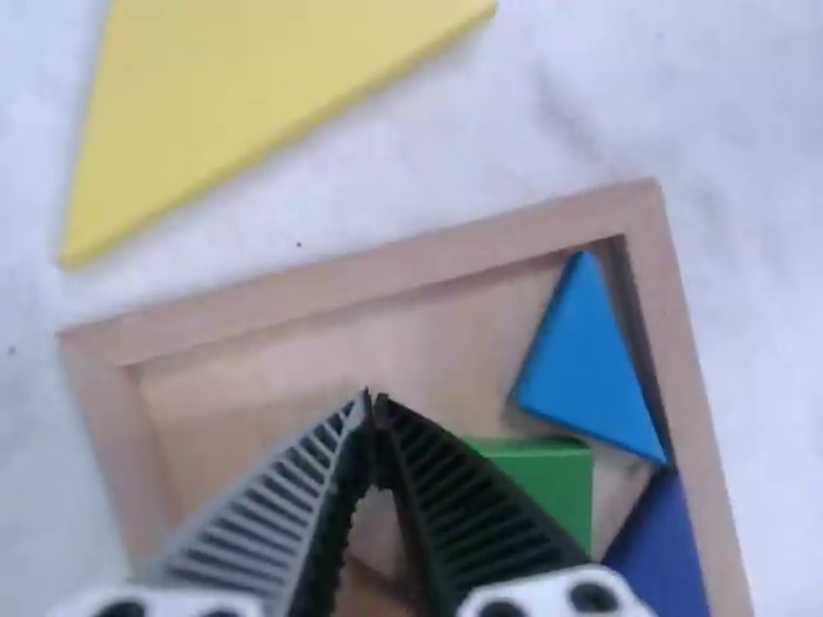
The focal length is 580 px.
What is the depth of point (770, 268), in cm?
12.7
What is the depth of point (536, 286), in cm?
12.1
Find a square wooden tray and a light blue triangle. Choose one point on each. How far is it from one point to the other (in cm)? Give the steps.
Square wooden tray: pixel (187, 384), depth ≈ 11.8 cm
Light blue triangle: pixel (575, 382), depth ≈ 11.8 cm
Gap across the image ≈ 7.9 cm
Depth gap = 11.8 - 11.8 = 0.0 cm
Distance = √(gap across the image² + depth gap²) = √(7.9² + 0.0²) = 7.9 cm
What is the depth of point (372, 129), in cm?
11.8
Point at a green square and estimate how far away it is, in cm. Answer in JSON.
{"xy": [553, 468], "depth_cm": 11.9}
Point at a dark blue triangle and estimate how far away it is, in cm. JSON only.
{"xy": [652, 553], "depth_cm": 12.2}
